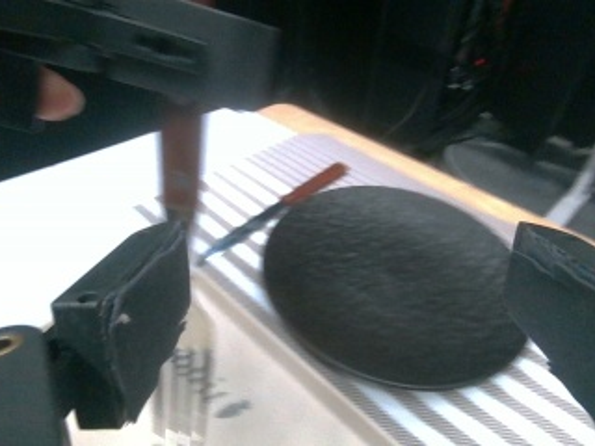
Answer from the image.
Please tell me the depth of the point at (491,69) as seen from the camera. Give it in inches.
69.5in
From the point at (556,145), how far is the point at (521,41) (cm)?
56.6cm
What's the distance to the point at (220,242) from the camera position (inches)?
14.0in
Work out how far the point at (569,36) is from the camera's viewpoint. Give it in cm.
131.9cm
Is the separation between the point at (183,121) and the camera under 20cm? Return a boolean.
True
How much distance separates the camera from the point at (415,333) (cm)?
27.9cm
